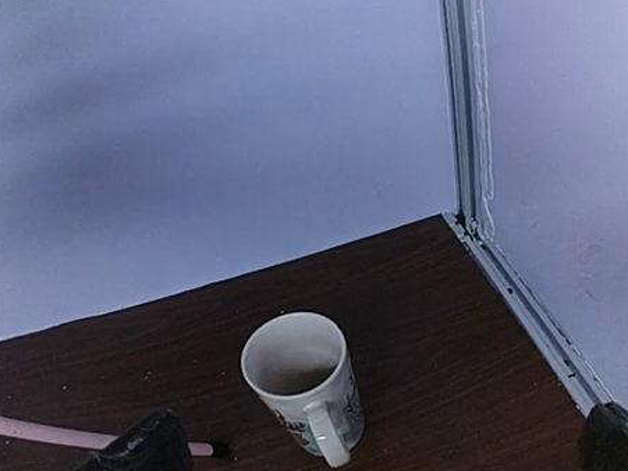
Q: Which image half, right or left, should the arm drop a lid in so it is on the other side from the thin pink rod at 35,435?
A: right
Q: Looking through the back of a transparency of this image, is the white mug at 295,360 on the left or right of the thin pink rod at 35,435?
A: left
